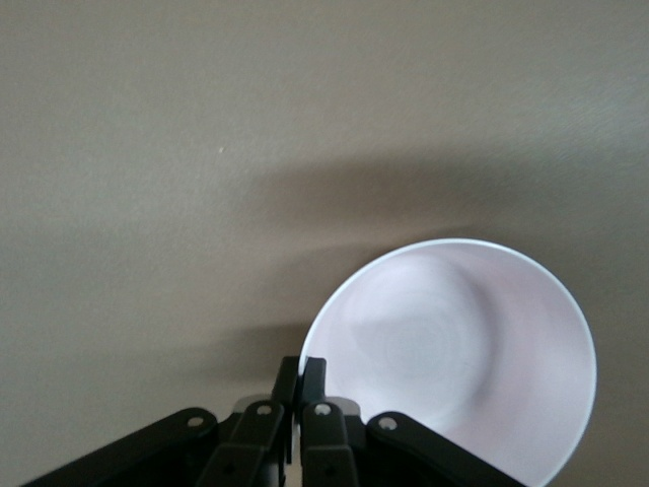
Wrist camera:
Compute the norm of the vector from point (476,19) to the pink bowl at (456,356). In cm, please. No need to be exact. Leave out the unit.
16
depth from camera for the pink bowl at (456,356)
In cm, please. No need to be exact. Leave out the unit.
19
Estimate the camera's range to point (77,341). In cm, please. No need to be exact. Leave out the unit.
19
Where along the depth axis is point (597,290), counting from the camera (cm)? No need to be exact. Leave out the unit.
19
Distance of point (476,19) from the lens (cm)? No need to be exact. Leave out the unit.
17
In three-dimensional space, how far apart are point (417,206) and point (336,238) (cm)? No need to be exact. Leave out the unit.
4
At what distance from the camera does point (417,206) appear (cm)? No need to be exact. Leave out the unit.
19
